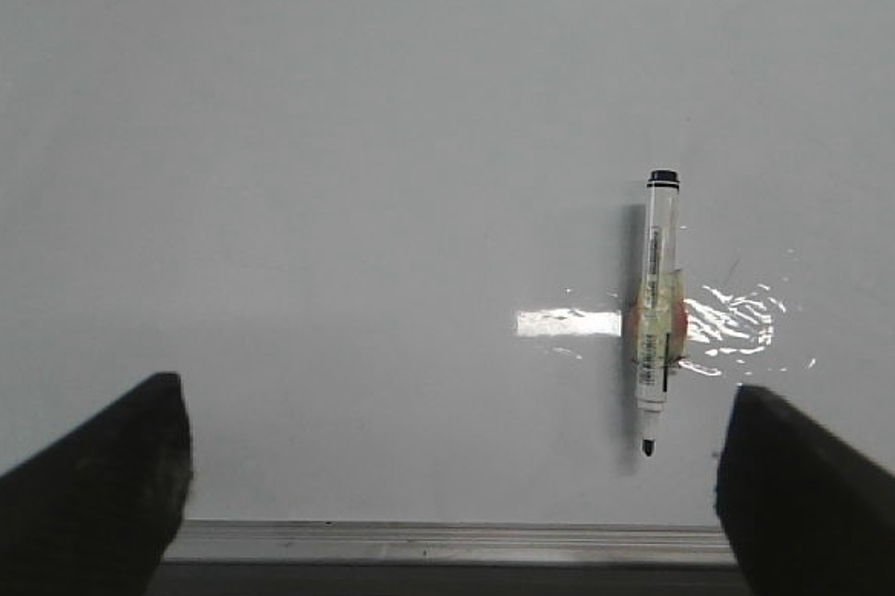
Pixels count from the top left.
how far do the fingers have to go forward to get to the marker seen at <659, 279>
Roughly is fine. Something like 23 cm.
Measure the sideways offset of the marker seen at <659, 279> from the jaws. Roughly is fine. Should be 10 cm right.
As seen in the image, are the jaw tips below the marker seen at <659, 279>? Yes.
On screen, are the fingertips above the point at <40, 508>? Yes.
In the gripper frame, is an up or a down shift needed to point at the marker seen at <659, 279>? Go down.
